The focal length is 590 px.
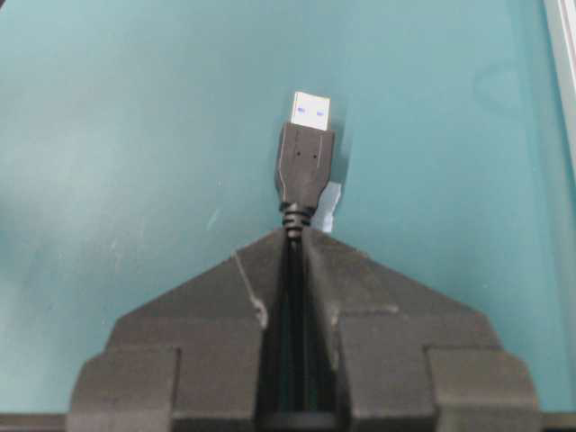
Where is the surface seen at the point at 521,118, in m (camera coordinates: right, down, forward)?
(0.076, -0.034, 0.187)

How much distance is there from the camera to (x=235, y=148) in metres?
0.167

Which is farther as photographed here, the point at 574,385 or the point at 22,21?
the point at 22,21

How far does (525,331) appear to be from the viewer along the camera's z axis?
152 mm

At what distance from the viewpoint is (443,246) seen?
0.556 ft

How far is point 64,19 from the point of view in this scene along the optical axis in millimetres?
183

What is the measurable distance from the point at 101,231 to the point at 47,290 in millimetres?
20

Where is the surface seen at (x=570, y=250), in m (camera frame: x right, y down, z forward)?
(0.079, 0.007, 0.162)

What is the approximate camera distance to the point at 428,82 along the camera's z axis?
0.600 ft

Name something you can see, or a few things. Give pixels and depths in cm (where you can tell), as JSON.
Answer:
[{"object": "worktop", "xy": [134, 134], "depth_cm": 16.6}, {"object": "wire", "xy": [303, 166]}]

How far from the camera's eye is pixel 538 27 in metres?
0.197

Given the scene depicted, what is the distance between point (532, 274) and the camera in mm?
158

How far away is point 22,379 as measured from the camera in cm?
13.7

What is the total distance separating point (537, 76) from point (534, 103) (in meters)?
0.011

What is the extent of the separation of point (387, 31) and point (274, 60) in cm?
4.1

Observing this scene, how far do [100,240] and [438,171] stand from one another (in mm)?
102

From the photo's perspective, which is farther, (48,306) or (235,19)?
(235,19)
